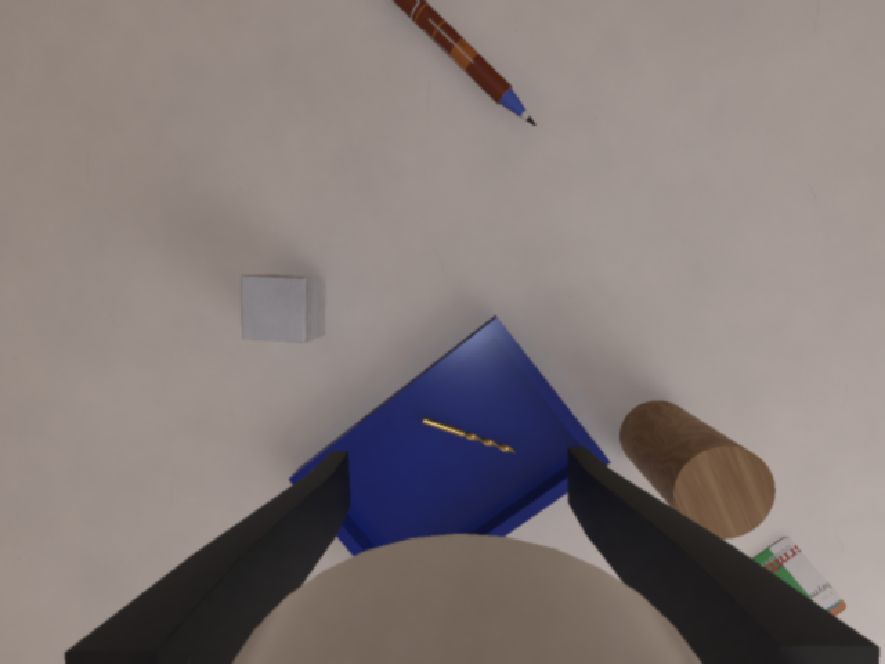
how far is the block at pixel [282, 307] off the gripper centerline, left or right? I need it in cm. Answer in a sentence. The horizontal offset in the image from the tool tip to the block at pixel [282, 307] is 8.2 centimeters to the left.
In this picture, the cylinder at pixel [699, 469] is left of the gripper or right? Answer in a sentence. In the photo, the cylinder at pixel [699, 469] is found to the right of the gripper.
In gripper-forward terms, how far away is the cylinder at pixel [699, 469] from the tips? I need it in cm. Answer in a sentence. Projected onto the approach axis, the distance from the fingertips to the cylinder at pixel [699, 469] comes to 1.6 centimeters.
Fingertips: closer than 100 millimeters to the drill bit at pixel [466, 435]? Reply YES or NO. YES
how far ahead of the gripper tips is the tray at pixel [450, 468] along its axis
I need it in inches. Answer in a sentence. In the gripper's forward direction, the gap from the tips to the tray at pixel [450, 468] measures 3.2 inches.
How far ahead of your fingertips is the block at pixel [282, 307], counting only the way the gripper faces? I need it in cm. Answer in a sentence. To be level with the block at pixel [282, 307], the gripper must still advance 5.3 centimeters.
